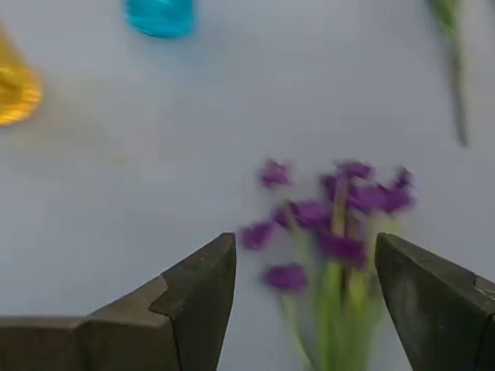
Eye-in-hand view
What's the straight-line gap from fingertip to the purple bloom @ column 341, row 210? About 0.156 metres.
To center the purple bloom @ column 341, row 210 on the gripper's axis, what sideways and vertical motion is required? Right: 0.040 metres, down: 0.050 metres.
